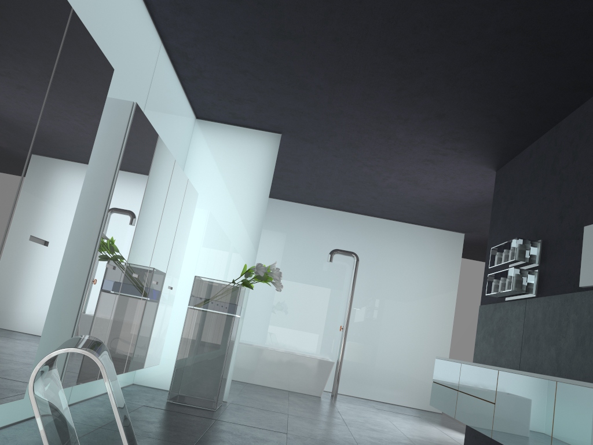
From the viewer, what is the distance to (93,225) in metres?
3.86

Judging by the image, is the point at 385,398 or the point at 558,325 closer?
the point at 558,325

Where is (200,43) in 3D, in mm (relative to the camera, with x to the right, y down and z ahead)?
(-1008, -1990, 5367)

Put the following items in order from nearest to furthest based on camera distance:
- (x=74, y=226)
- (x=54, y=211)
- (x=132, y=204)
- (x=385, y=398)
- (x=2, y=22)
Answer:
(x=2, y=22) < (x=54, y=211) < (x=74, y=226) < (x=132, y=204) < (x=385, y=398)

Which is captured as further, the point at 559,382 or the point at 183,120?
the point at 183,120

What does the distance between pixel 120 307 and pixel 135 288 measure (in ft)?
1.15

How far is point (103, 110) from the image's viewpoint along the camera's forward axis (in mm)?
4029

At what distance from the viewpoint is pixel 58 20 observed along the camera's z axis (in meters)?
2.74

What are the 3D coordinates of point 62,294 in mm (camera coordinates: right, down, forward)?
(-1715, 442, 3760)

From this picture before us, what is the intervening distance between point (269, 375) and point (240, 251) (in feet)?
10.7

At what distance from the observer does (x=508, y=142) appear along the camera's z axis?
20.7ft

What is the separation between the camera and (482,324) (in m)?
6.73

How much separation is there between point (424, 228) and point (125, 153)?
8.20 m

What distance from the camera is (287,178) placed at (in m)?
9.58

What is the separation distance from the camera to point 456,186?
826 cm

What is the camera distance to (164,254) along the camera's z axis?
5649 mm

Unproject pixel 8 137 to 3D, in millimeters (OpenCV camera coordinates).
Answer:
(-1402, -468, 2504)

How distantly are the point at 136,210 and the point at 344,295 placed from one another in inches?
272

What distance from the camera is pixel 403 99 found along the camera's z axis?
226 inches

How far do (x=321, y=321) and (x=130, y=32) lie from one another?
290 inches

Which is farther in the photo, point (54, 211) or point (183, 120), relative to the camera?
point (183, 120)

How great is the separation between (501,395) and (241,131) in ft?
16.3

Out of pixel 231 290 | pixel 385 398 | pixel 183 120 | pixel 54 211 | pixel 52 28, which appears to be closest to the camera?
pixel 52 28
